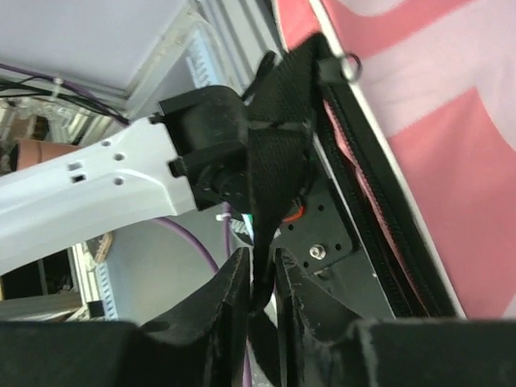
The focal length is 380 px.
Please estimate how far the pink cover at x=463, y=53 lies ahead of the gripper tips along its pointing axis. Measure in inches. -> 1.5 in
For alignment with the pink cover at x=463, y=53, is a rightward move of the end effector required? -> yes
